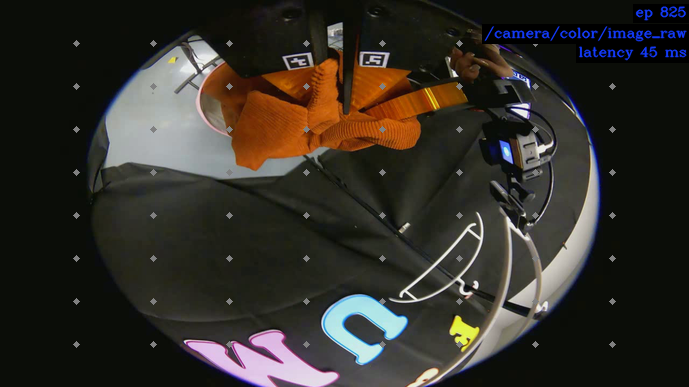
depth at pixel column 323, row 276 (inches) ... 22.4
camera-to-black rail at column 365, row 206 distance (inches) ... 38.3
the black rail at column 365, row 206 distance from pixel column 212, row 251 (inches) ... 31.6
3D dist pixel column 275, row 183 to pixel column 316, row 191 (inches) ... 10.6
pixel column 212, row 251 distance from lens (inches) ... 16.5
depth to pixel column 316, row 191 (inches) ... 42.5
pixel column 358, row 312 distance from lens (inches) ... 17.4
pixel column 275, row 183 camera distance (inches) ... 40.0
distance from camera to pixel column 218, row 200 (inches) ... 24.8
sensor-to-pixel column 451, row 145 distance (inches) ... 27.7
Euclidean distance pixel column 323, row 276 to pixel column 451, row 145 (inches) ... 34.5
